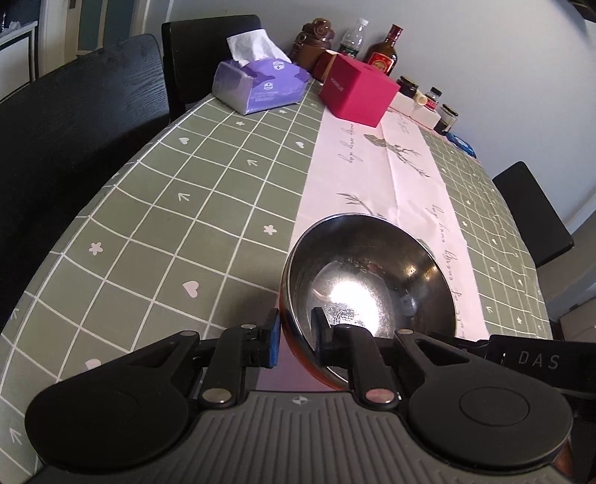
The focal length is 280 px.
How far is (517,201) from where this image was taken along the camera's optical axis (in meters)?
0.646

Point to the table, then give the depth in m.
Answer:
[156, 208], 0.252 m

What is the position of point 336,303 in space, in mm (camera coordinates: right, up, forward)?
(27, -40, 197)

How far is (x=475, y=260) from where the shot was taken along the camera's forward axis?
0.404 m

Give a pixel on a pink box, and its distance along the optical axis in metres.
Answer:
(357, 89), 0.482 metres

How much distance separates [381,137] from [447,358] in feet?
1.852

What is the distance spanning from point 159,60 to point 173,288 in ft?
1.069

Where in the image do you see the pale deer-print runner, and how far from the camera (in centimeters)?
(372, 175), 43.2 centimeters

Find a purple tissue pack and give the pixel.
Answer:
[257, 83]

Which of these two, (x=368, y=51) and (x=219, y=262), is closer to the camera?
(x=219, y=262)

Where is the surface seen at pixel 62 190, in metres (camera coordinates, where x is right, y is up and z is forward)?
(-0.265, 0.065, 0.223)

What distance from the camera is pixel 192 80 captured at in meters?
0.401

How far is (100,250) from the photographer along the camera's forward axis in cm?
20.3

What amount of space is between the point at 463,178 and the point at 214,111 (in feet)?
1.988

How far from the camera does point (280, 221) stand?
299 mm

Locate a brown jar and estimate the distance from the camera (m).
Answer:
(313,44), 0.619 m

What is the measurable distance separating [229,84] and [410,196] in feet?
1.168

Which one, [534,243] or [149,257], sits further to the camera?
[534,243]

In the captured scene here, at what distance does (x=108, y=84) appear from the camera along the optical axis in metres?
0.235

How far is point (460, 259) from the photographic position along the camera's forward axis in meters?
0.384

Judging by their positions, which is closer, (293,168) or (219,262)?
(219,262)

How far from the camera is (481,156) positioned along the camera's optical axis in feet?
2.855
